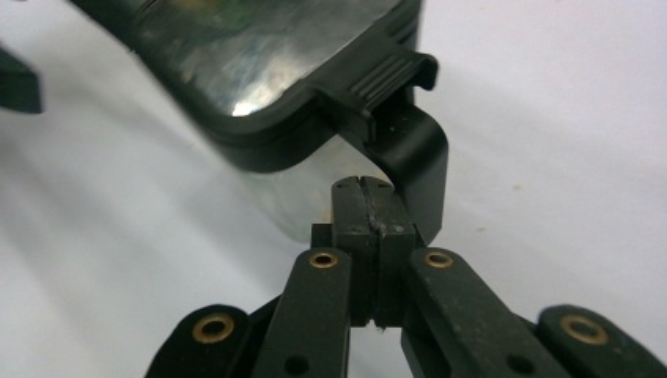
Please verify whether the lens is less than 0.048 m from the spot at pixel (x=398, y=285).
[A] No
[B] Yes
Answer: [A] No
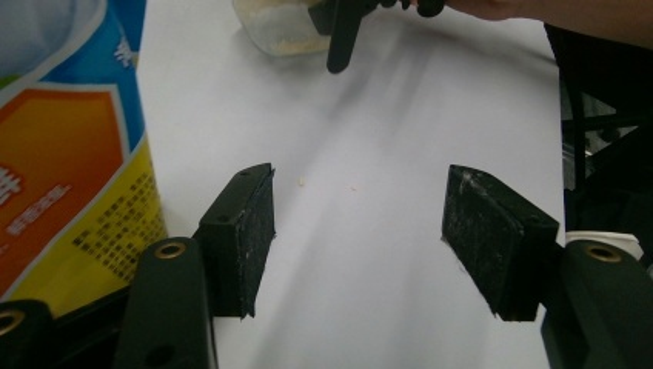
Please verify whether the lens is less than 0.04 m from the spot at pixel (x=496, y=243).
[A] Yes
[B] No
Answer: [B] No
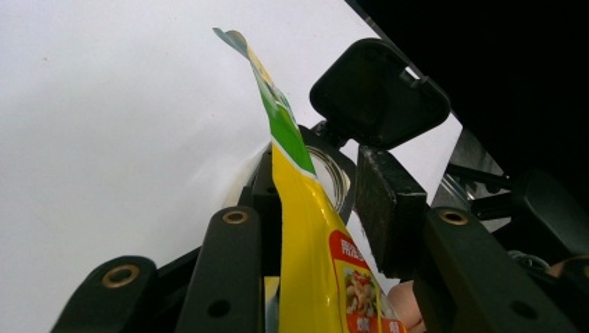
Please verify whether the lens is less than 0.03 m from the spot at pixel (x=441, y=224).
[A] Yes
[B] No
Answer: [B] No
